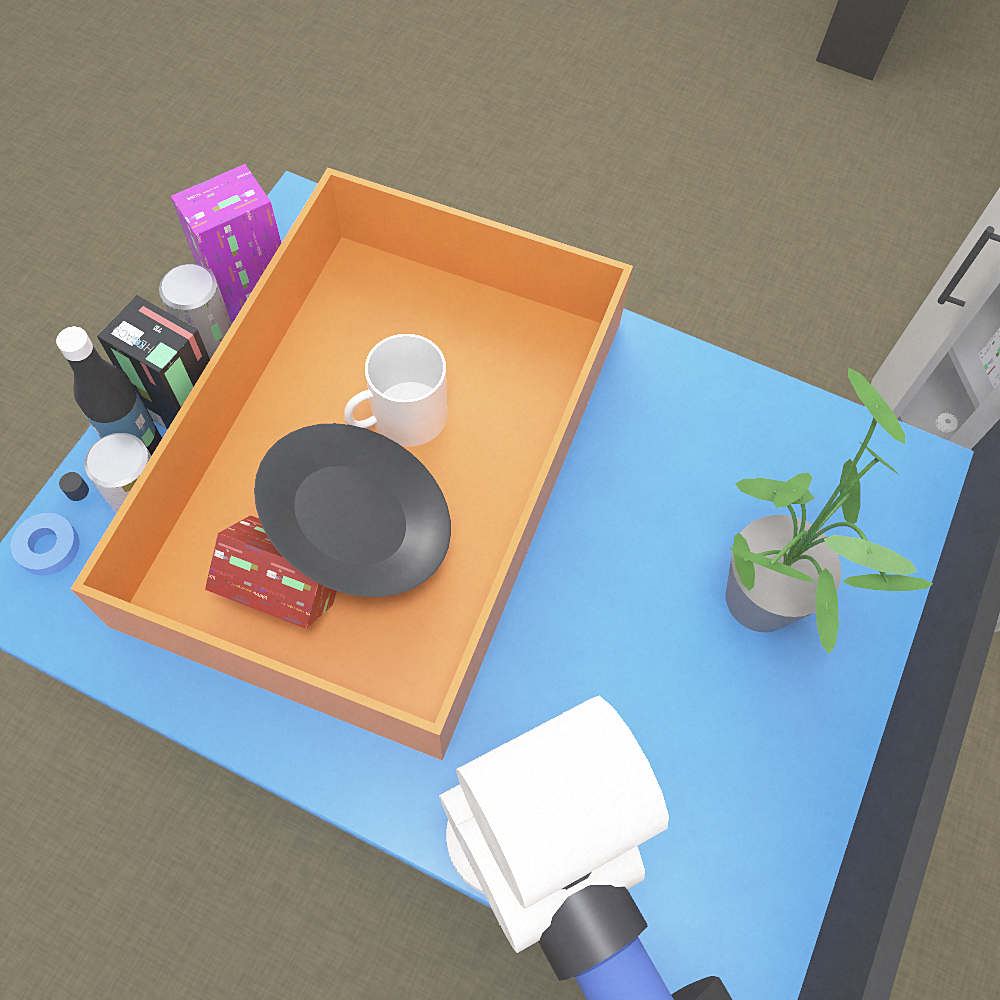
How much is the distance from the cap located at <73, 486> to the plate located at <352, 510>? 0.33 meters
Is the point at <155, 40> at less than 2 meters from the camera? No
Camera-to-plate located at <352, 510> range? 1.13 meters
Please compute the straight-line distance between the point at <412, 506> and the bottle located at <105, 391>. 0.35 meters
Is the cap located at <73, 486> out past 2 meters from the camera? No
Which has more distance from the camera: the point at <176, 431> or the point at <678, 992>? The point at <176, 431>
